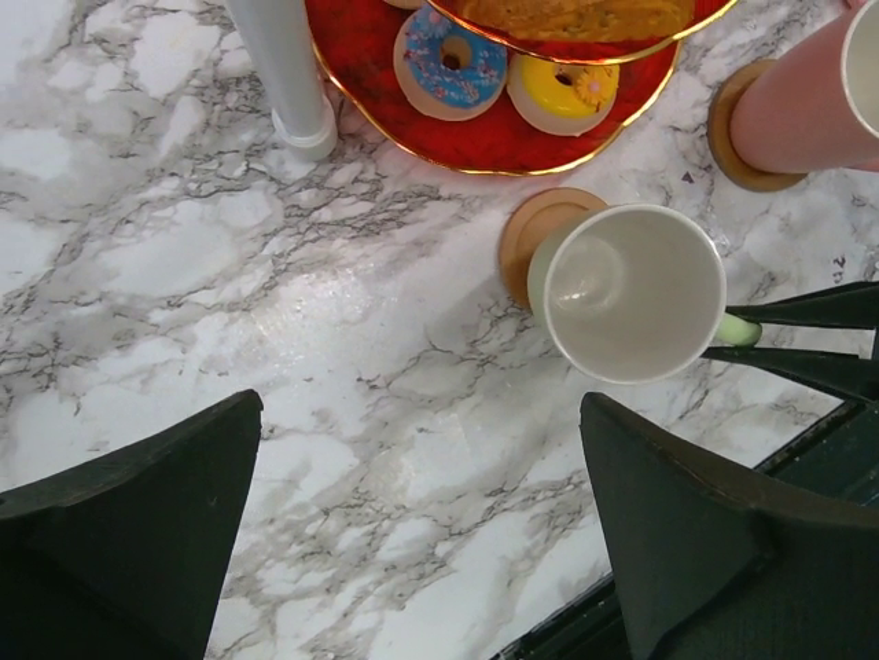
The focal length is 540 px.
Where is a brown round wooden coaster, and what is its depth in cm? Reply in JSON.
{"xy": [544, 212], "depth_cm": 35.9}
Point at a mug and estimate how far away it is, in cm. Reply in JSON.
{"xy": [626, 282], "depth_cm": 31.1}
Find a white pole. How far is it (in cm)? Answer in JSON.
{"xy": [272, 26], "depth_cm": 17.4}
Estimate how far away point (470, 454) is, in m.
0.371
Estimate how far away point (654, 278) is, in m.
0.288
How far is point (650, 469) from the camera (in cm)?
10.0
